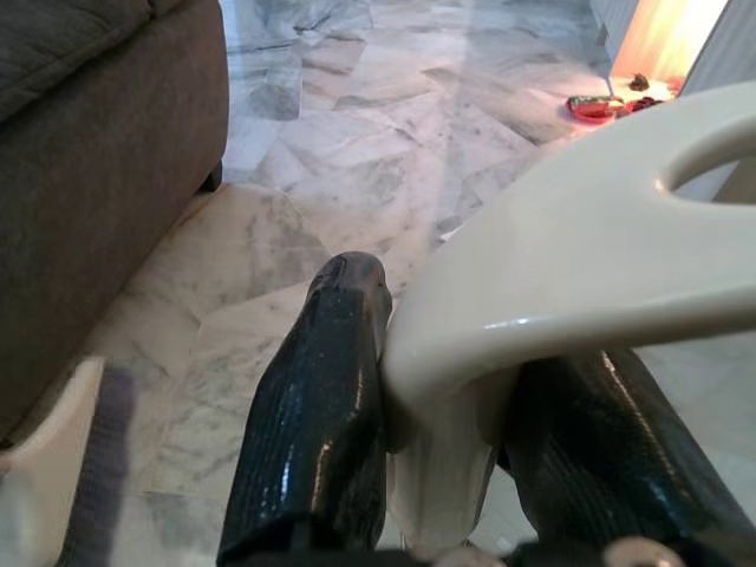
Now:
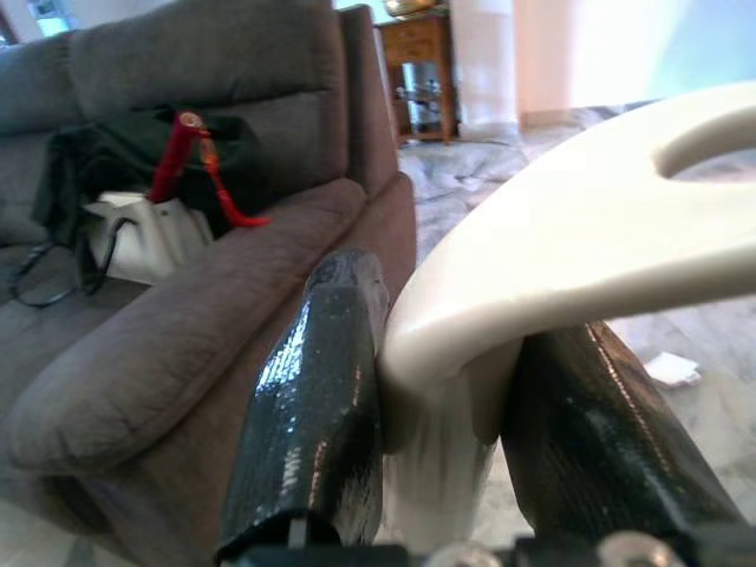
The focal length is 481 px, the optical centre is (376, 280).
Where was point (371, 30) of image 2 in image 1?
out of view
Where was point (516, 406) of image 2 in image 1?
on the gripper
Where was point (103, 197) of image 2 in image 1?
out of view
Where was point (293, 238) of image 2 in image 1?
[28, 38]
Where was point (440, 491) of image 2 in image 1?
on the gripper
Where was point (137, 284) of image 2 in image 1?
out of view
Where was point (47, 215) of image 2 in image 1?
out of view
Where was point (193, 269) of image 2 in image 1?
out of view
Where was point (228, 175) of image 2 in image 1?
out of view
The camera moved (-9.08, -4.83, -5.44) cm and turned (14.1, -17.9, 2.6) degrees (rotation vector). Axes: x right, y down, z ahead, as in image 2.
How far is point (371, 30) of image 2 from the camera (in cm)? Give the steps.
In image 1: out of view, so can't triangulate
Depth by eye ≈ 99.2 cm
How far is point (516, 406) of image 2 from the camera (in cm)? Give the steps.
In image 1: it moves with the camera, so can't triangulate
Depth by eye ≈ 7.5 cm
